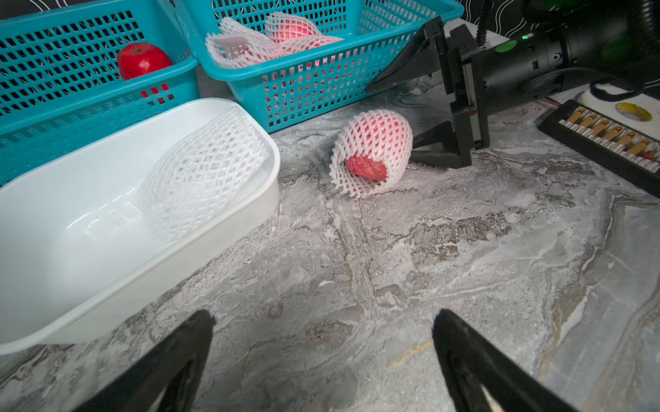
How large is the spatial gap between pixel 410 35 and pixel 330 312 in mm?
326

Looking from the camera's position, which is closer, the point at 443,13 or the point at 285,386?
the point at 285,386

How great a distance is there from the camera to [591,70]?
18.3 centimetres

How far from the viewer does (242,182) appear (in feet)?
0.726

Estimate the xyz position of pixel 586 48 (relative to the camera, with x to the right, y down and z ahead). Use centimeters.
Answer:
(20.6, -10.7, 18.1)

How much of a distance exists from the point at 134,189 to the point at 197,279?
142 millimetres

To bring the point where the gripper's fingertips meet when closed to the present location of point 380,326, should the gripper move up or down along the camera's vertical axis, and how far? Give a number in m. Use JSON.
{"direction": "down", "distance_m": 0.057}

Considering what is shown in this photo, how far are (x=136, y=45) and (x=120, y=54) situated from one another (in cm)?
2.5

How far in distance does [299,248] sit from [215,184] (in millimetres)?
100

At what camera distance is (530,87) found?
0.648ft

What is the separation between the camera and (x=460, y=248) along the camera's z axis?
23.9cm

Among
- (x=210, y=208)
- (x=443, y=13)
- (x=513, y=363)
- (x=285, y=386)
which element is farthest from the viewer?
(x=443, y=13)

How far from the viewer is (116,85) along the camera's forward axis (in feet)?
0.718

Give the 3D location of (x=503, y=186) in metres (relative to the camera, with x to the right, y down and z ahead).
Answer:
(0.216, -0.009, 0.280)

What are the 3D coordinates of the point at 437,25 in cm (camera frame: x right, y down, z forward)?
(10.9, -15.3, 22.3)

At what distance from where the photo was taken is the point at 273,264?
232 mm

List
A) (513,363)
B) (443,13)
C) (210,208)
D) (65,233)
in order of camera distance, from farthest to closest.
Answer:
1. (443,13)
2. (65,233)
3. (210,208)
4. (513,363)

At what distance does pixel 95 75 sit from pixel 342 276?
1.601 feet

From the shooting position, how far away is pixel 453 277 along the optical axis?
0.730 feet

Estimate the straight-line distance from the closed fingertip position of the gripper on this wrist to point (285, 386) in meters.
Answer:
0.127

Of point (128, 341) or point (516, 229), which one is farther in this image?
point (516, 229)

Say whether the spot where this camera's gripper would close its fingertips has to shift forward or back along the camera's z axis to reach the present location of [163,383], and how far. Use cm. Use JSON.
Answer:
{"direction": "back", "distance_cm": 2.6}

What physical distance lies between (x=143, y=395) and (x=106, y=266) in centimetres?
23.9

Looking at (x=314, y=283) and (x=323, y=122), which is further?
(x=323, y=122)

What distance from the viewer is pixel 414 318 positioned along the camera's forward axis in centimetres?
20.4

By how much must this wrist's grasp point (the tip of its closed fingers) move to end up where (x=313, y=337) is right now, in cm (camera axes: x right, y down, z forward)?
(-1.0, 6.4, 10.2)

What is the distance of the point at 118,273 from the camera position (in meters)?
0.226
